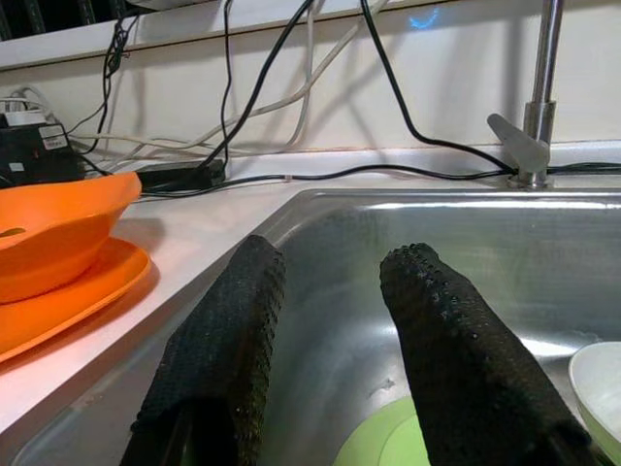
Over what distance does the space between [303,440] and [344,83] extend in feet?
1.38

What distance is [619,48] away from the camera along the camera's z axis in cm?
40.9

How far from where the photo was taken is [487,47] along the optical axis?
447mm

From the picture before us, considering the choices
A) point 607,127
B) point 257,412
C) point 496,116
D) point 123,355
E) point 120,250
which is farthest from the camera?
point 607,127

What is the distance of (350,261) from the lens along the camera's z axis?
1.437ft

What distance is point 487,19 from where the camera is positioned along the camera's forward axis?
0.44 meters

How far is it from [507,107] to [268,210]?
0.31m

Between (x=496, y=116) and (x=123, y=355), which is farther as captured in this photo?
(x=496, y=116)

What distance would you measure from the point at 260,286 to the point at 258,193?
1.462 ft

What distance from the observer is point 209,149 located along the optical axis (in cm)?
58.5

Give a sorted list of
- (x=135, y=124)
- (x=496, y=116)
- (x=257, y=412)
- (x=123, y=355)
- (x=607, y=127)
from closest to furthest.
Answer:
(x=257, y=412)
(x=123, y=355)
(x=496, y=116)
(x=607, y=127)
(x=135, y=124)

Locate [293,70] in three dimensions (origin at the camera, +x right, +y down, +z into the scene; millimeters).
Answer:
(-24, -213, 525)

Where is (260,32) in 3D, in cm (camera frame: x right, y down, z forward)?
(-6.7, -25.7, 50.9)

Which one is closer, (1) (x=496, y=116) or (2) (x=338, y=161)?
(1) (x=496, y=116)

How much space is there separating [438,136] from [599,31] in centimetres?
18.9

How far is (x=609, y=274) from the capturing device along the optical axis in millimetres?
394

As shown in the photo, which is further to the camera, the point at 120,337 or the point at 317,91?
the point at 317,91

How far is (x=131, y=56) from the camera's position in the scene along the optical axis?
1.955 feet

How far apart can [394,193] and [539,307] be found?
0.20 metres

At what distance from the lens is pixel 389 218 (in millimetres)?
436

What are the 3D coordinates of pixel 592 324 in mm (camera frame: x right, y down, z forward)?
(297, 102, 410)

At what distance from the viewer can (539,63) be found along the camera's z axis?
0.39m

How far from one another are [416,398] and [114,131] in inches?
28.12
